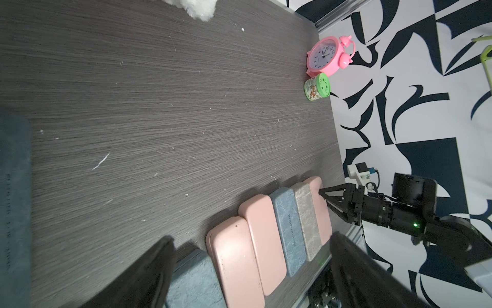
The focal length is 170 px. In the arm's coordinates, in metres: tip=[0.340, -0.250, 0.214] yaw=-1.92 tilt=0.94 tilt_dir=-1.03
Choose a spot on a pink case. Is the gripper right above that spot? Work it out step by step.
Pink case: pixel (255, 211)
Going straight down, the gripper lands at: (159, 211)
Gap right in the image: about 0.154 m
Gap up in the image: about -0.009 m
Image right, in the arm's axes = (cos(yaw), sin(yaw)) = (cos(-1.92), sin(-1.92)) = (-0.342, -0.940)
Image up, in the arm's axes = (-sin(yaw), cos(yaw)) = (0.940, -0.342)
Move = gap right * image right + gap up * image up = 0.154 * (-0.342, -0.940) + (-0.009) * (0.940, -0.342) = (-0.061, -0.142) m
Goal = tip + move = (0.340, -0.250) + (-0.061, -0.142) = (0.279, -0.392) m
Length of the move = sqrt((-0.061)^2 + (-0.142)^2) = 0.155 m
Lined up (within 0.02 m)? 0.155 >= 0.02, so no
